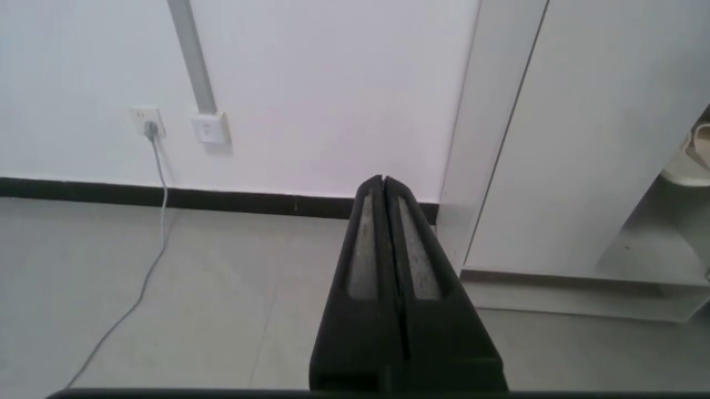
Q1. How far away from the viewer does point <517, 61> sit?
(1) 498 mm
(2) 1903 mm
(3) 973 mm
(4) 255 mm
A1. 1

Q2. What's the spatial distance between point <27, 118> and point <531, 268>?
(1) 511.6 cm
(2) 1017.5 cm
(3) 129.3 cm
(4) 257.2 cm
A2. 3

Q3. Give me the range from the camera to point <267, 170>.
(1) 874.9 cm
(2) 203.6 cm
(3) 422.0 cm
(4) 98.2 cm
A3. 4

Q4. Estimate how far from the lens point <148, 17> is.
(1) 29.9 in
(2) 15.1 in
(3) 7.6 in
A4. 1

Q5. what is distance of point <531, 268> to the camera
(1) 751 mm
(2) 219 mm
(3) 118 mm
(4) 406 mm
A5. 1

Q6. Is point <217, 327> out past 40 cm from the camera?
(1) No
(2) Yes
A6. 2

